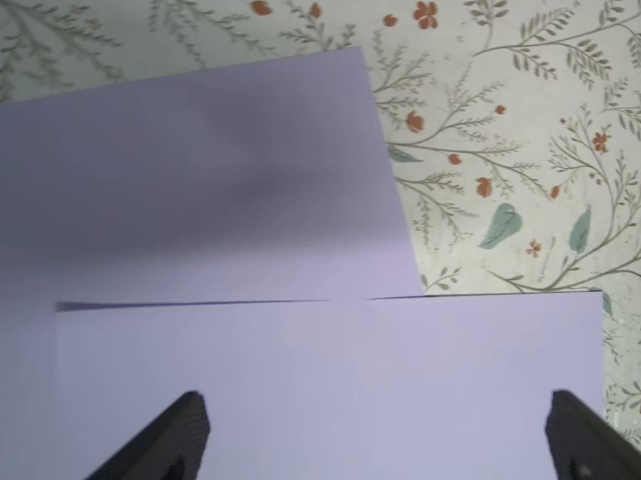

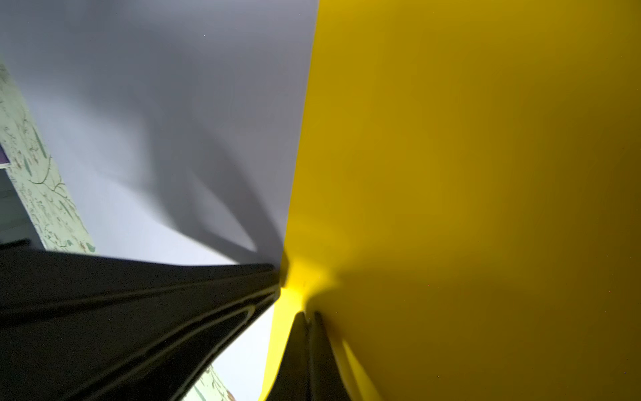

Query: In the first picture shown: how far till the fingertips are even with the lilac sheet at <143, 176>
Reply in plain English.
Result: Around 9.0cm forward.
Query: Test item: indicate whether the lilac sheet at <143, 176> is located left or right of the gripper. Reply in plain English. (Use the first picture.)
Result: I'd say left.
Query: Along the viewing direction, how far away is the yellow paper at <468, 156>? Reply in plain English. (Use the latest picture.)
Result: Close to 5.1cm.
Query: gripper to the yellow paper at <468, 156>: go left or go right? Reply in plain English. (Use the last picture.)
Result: From what I can see, right.
